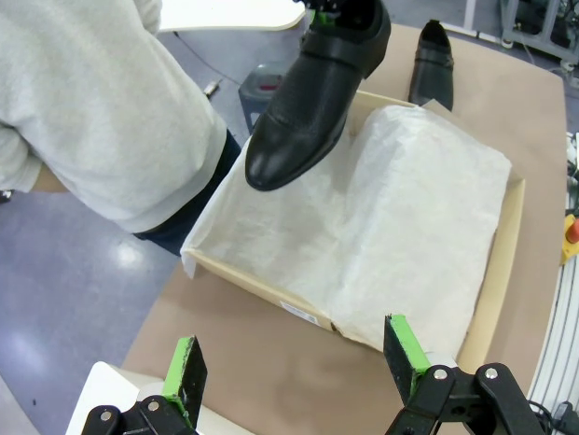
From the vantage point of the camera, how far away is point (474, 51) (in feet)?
2.158

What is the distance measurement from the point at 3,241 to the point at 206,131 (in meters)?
2.725

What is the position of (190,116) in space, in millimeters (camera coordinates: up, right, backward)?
(189, -184, -595)

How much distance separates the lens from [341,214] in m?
0.540

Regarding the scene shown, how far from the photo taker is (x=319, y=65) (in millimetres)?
302

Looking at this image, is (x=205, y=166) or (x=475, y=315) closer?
(x=475, y=315)

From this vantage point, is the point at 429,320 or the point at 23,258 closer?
the point at 429,320

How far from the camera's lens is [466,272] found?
0.421 metres

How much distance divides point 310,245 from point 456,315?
0.244 metres

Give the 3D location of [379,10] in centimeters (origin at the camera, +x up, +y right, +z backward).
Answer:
(22.4, 9.7, -31.1)

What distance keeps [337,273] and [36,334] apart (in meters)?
2.241

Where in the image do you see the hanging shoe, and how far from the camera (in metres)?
(314, 92), 0.305 metres

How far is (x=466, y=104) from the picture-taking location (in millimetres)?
594

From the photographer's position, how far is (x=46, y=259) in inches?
75.49

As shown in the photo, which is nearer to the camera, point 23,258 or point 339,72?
point 339,72

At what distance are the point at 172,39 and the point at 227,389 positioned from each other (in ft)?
9.520

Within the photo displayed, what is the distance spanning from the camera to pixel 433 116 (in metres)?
0.453

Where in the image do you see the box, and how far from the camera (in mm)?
(496,274), 426 mm

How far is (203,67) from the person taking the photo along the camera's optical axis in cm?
223.7
